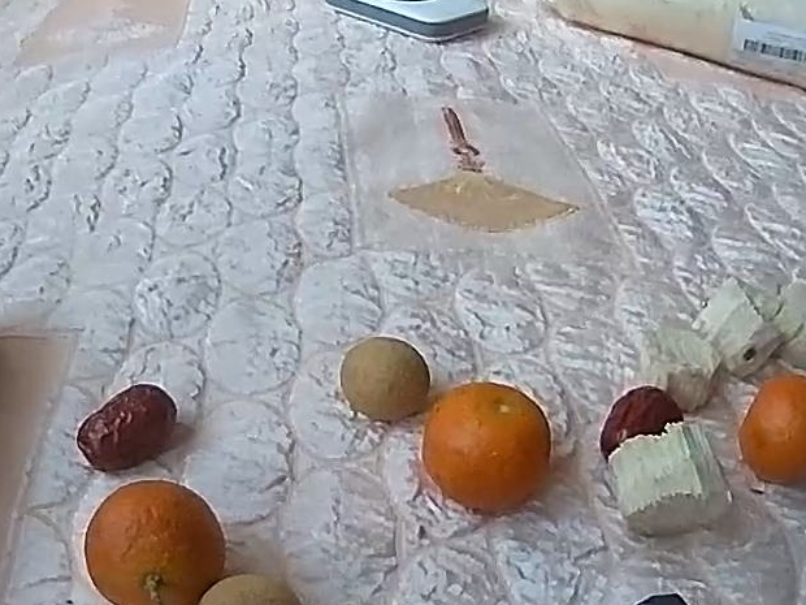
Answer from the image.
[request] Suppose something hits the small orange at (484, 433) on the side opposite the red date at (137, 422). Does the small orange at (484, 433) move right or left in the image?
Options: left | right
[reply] left
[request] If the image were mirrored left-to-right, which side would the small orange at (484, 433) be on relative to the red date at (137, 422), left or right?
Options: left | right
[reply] left
